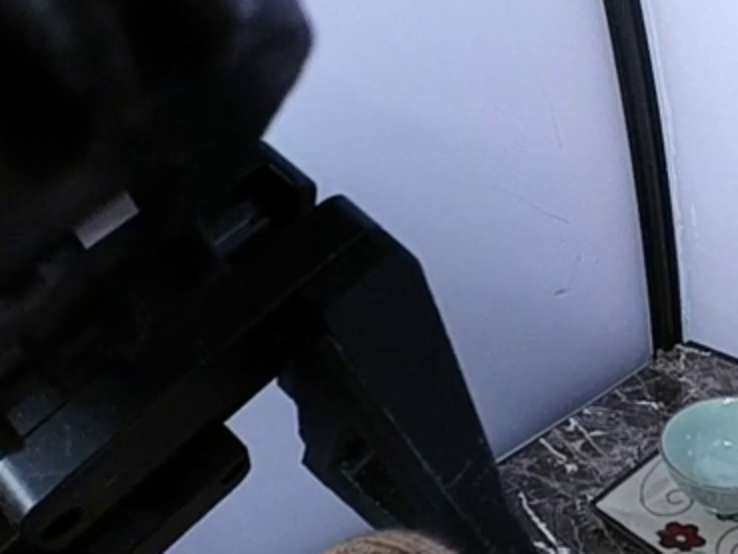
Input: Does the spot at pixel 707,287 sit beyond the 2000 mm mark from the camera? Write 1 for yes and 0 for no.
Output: 0
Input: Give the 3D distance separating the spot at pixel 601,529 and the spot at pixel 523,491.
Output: 9.4 cm
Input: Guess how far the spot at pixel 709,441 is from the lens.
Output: 52.6 cm
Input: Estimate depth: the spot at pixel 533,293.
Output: 70.2 cm
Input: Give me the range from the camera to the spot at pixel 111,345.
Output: 9.0 cm
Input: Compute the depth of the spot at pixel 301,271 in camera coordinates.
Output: 10.0 cm
